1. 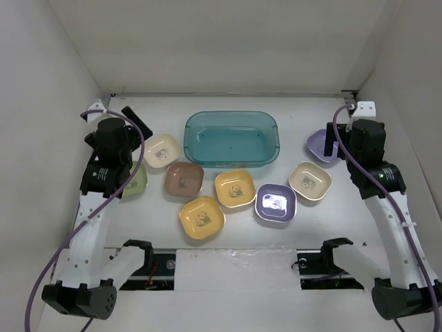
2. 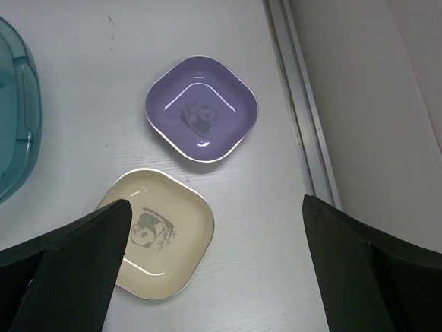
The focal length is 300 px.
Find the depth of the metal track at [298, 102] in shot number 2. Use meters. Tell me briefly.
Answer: Roughly 0.509 m from the viewpoint.
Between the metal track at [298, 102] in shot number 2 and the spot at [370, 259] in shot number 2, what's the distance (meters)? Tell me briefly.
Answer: They're about 0.459 m apart.
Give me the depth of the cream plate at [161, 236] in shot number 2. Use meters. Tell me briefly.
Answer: About 0.408 m.
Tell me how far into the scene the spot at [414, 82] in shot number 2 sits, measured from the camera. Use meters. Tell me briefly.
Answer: Its depth is about 0.343 m.
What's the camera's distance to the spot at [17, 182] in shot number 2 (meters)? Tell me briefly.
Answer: 0.322 m.
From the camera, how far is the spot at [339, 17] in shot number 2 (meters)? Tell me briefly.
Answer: Around 0.453 m.
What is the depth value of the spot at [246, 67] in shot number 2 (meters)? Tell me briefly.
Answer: Around 0.500 m.
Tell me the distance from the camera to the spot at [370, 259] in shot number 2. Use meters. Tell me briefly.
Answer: Roughly 0.079 m from the viewpoint.
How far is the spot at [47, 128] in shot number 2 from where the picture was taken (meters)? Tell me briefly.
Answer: I'd estimate 0.417 m.
